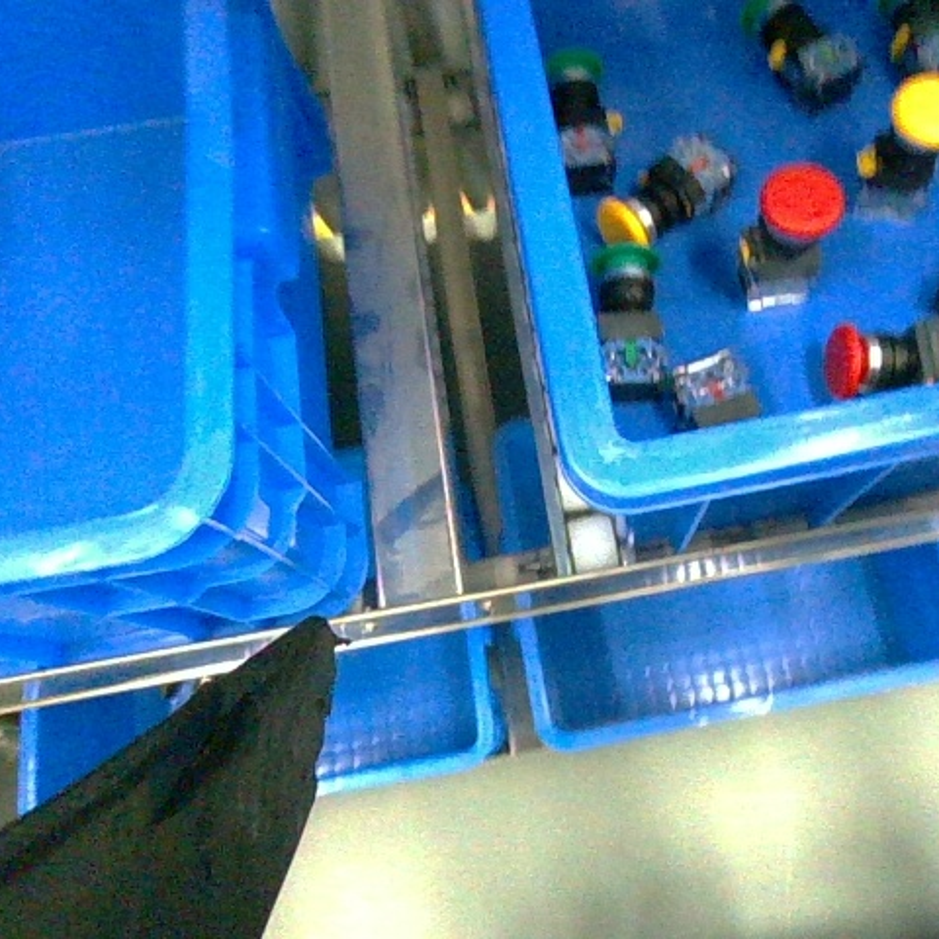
Q1. Find: distance between gripper tips and the box located at <130, 517>.
A1. 162 millimetres

